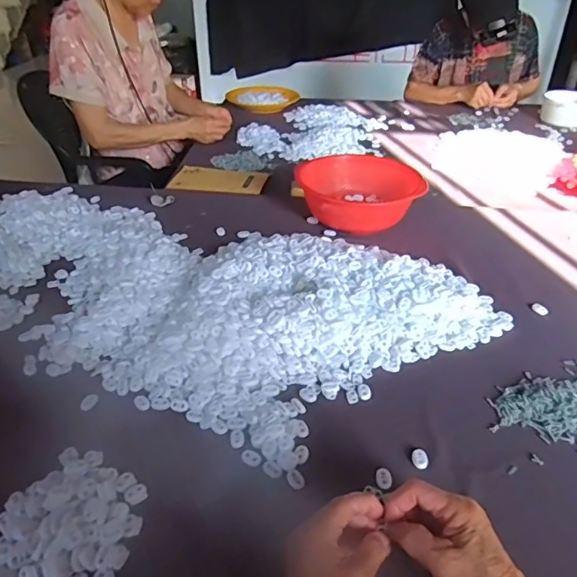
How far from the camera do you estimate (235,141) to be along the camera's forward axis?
1.48 meters

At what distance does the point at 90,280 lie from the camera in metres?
0.82

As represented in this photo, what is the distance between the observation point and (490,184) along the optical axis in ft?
4.06

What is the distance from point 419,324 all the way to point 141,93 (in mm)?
1137

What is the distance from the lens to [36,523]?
0.48m

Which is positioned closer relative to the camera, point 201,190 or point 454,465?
point 454,465

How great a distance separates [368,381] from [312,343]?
0.09m

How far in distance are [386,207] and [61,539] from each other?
2.443ft

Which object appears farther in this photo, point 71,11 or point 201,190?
point 71,11

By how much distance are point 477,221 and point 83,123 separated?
1.03 metres

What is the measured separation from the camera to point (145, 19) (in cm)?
145.2

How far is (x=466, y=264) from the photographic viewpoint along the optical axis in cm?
90.3

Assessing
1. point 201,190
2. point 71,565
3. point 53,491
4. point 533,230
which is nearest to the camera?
point 71,565

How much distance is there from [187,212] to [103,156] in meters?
0.58

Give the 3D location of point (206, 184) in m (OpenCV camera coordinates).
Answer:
(-0.191, -0.244, 1.203)

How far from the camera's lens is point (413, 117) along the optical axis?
169.5 cm

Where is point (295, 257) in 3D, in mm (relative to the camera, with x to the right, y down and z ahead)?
(11, -49, 813)

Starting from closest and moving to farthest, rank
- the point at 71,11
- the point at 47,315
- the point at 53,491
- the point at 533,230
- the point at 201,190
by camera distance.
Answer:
the point at 53,491
the point at 47,315
the point at 533,230
the point at 201,190
the point at 71,11

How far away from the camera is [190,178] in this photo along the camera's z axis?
3.977 ft

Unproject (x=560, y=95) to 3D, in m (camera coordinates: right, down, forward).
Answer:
(0.870, -0.619, 1.650)

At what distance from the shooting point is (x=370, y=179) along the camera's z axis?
1067 mm

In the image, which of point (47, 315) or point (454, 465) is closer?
point (454, 465)

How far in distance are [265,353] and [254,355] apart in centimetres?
1.4
